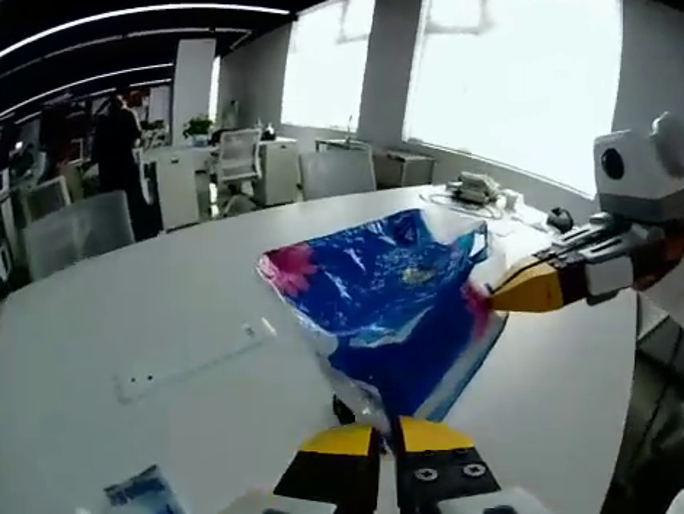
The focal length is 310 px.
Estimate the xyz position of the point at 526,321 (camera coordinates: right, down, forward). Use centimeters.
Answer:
(39.4, 13.4, 56.5)

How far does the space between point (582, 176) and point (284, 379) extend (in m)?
2.154

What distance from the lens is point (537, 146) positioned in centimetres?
177.0

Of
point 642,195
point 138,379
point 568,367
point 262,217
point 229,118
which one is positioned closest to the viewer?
point 642,195

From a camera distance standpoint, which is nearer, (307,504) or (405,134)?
(307,504)

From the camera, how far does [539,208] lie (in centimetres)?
181.1

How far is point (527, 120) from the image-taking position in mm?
1775

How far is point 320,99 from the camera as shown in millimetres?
3444

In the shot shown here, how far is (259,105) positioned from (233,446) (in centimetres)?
501.6

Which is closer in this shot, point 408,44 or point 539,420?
point 539,420

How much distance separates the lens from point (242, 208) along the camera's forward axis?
3.455 metres

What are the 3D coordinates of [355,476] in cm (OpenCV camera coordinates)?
(0.2, 5.8, 6.7)

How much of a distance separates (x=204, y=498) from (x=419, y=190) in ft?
4.962

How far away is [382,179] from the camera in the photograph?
2374 mm

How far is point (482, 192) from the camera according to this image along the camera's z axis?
1383mm

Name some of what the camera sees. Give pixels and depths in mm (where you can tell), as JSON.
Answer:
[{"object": "white power strip", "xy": [192, 363], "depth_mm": 432}, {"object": "person", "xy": [117, 149]}, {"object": "worktop stand office chairs", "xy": [76, 232]}, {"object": "blue plastic bag", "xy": [386, 302], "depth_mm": 131}, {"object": "white worktop", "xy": [102, 332]}]

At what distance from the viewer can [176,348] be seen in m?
0.455

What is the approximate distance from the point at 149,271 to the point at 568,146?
2.346 m
